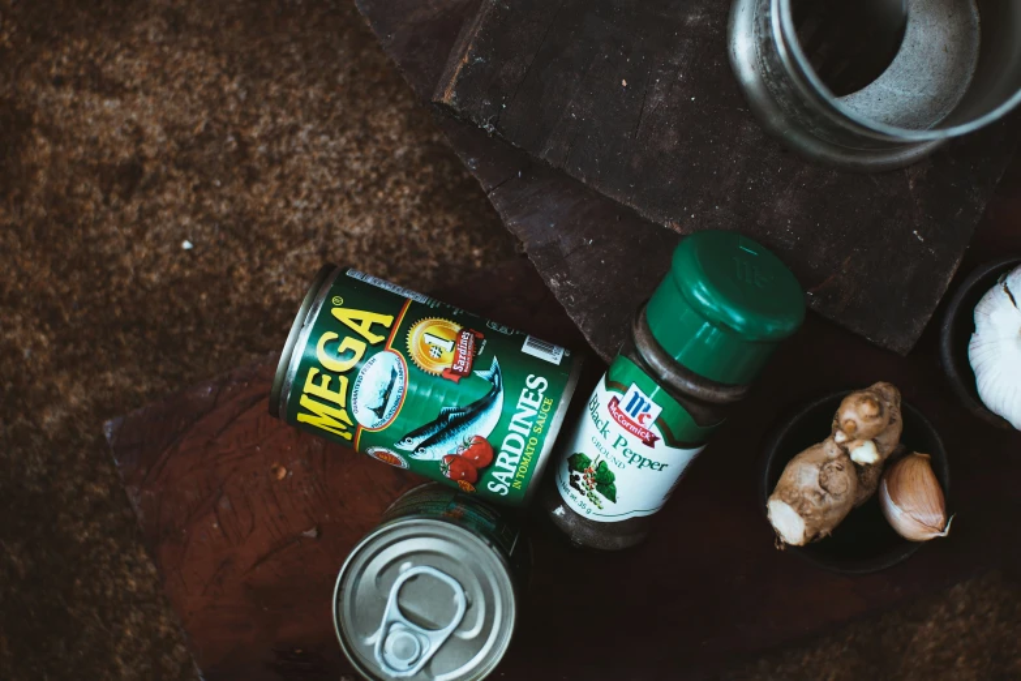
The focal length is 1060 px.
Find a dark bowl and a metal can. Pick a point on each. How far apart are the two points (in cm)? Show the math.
Dark bowl: pixel (865, 519), depth ≈ 35.3 cm
Metal can: pixel (424, 385), depth ≈ 32.2 cm
Gap across the image ≈ 15.2 cm
Depth gap = 35.3 − 32.2 = 3.1 cm
Distance = √(gap across the image² + depth gap²) = √(15.2² + 3.1²) = 15.5 cm
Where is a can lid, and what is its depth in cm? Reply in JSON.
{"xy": [424, 603], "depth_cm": 31.8}
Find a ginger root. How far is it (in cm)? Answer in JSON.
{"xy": [837, 467], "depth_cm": 32.0}
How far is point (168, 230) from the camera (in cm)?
39.9
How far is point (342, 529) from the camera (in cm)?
37.8
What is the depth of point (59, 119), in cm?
40.7
